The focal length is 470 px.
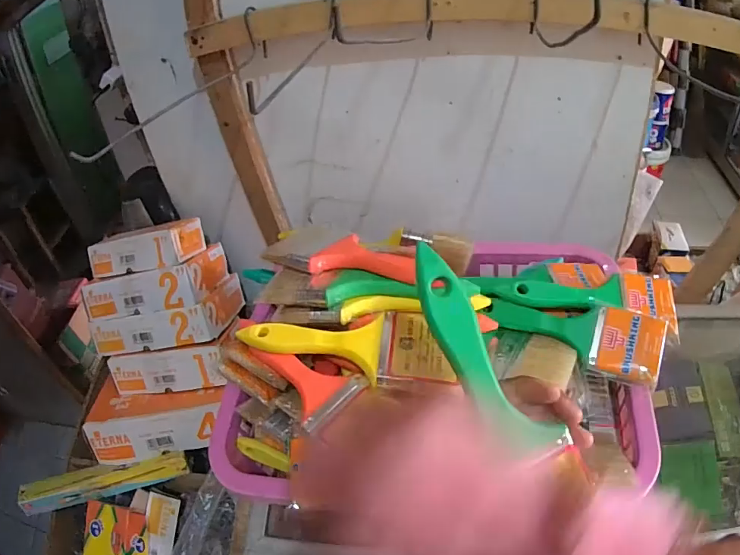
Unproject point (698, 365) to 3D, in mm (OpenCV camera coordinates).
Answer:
(554, 140, 641)

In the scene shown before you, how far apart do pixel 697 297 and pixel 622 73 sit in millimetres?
449

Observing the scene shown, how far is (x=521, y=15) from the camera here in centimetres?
39.4

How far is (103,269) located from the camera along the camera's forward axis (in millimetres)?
676

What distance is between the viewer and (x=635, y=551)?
7.56 inches

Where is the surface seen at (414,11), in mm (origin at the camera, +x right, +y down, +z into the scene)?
(26, -266, 412)

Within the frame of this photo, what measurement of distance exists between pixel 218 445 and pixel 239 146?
0.371m

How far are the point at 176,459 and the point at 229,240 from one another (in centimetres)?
35.3

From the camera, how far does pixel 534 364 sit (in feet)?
1.200

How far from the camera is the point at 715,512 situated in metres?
0.490

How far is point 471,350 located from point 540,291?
0.199 m

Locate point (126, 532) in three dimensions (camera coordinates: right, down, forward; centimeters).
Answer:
(-34.6, 30.2, 48.7)

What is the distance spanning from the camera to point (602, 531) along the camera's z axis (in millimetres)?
193

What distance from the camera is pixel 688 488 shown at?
20.31 inches

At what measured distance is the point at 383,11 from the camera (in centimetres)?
41.9

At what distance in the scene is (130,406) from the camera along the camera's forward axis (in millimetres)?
620
